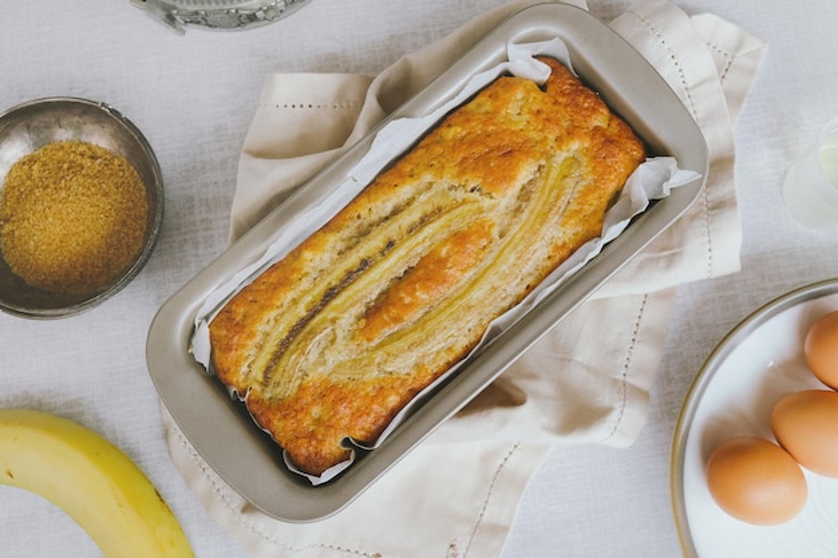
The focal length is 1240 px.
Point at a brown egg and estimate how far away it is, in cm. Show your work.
Location: (757, 481)
Opposite edges: (710, 456), (803, 505)
Size in pixels = √((803 - 710)² + (505 - 456)²) = 105 px
Actual size ≈ 5.0 cm
Depth = focal length · actual size / size in pixels = 1240 · 5.0 / 105 = 59.0 cm
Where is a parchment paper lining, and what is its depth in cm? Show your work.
Location: (399, 142)
Opposite edges: (190, 347), (672, 158)
Size in pixels = √((672 - 190)² + (347 - 158)²) = 518 px
Actual size ≈ 24.2 cm
Depth = focal length · actual size / size in pixels = 1240 · 24.2 / 518 = 57.9 cm
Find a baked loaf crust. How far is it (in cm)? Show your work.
Location: (423, 264)
Opposite edges: (250, 412), (604, 103)
Size in pixels = √((604 - 250)² + (412 - 103)²) = 470 px
Actual size ≈ 21.9 cm
Depth = focal length · actual size / size in pixels = 1240 · 21.9 / 470 = 57.8 cm
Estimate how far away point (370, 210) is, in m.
0.584
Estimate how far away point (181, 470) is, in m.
0.639
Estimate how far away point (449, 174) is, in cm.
58.4
